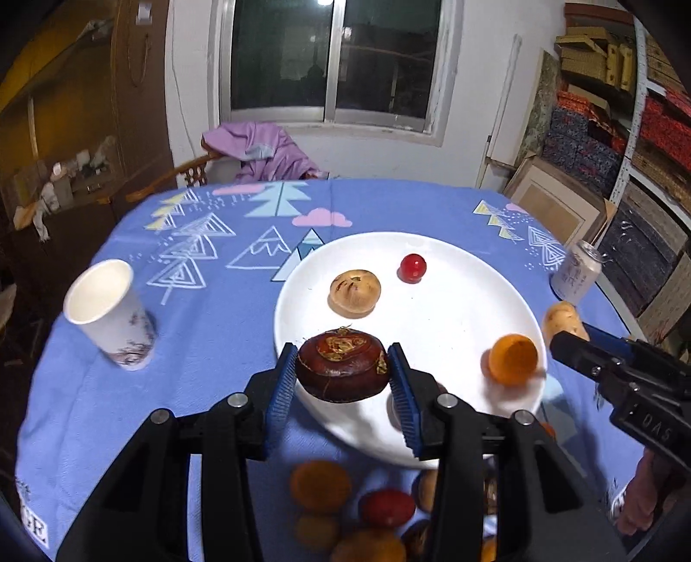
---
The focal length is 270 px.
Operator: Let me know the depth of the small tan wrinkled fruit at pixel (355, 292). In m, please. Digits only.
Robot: 0.229
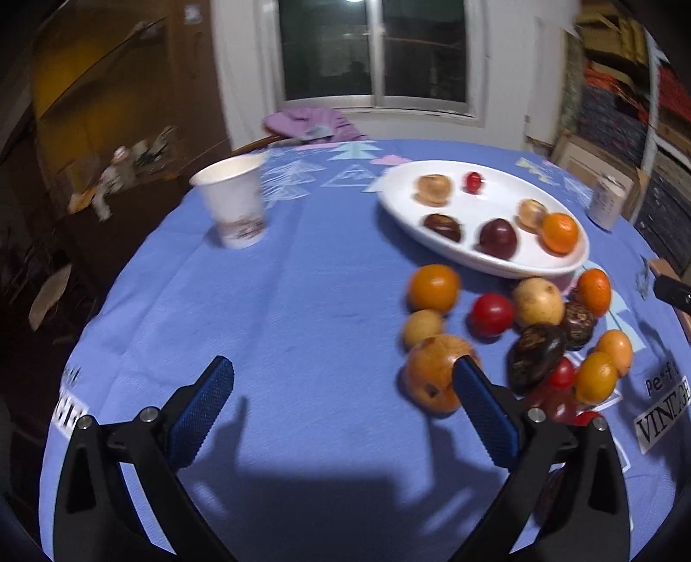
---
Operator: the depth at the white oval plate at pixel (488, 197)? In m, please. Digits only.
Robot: 0.317
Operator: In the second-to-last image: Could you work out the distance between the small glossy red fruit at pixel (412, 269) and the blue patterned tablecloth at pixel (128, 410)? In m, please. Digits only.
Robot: 0.312
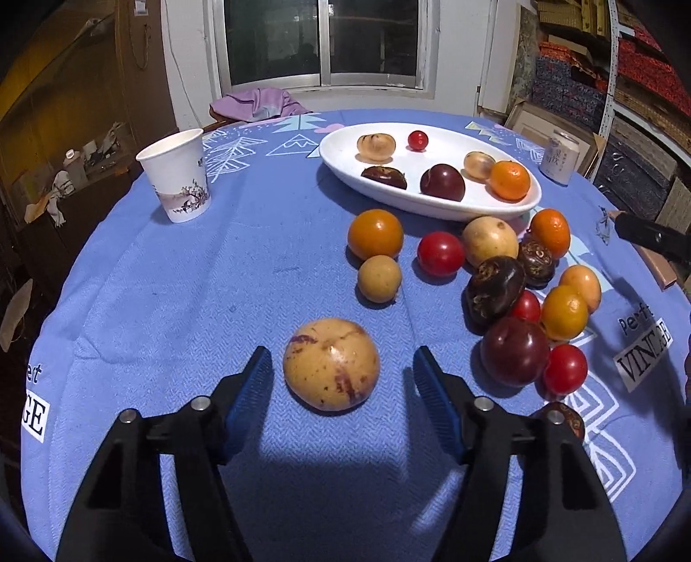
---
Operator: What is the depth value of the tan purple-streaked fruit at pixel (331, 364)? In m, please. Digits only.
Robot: 0.102
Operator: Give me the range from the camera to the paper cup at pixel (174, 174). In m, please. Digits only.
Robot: 0.197
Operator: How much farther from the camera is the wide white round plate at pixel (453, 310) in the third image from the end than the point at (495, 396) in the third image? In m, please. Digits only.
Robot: 0.148
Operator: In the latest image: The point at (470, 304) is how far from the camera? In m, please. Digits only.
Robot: 0.149
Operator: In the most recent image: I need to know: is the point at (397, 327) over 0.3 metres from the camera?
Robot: No
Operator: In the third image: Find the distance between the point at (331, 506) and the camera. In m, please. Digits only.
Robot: 0.086
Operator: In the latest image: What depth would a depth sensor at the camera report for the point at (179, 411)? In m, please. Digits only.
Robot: 0.065
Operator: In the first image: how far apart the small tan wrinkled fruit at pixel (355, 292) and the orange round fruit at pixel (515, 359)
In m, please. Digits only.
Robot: 0.151
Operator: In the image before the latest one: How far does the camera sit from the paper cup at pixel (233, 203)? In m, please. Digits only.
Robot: 0.230
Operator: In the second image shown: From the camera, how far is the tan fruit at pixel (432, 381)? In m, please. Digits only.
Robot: 0.120
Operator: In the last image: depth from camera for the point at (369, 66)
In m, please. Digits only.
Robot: 1.085
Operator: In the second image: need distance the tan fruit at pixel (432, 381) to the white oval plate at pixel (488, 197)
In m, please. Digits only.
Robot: 0.306
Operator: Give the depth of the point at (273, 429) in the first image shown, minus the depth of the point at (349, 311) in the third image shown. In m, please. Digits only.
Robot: -0.089
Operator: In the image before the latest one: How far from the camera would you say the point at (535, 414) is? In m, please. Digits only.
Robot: 0.060
